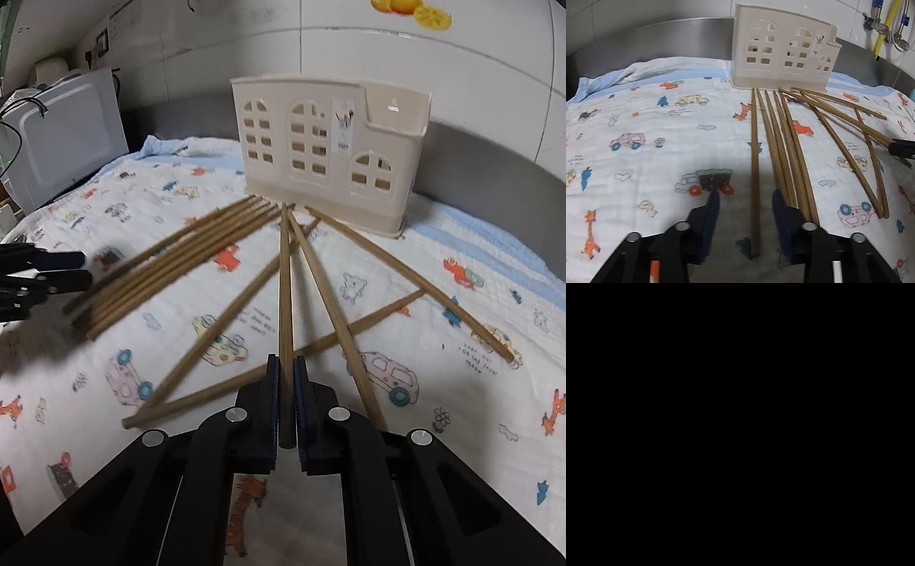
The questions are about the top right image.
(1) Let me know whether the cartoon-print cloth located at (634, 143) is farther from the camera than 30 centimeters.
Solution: no
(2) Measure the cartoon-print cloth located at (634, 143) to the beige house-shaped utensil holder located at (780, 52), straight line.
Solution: Best guess: 24.2 centimeters.
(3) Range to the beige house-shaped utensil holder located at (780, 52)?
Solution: It's roughly 23.4 centimeters from the lens.
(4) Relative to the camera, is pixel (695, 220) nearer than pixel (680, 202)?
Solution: yes
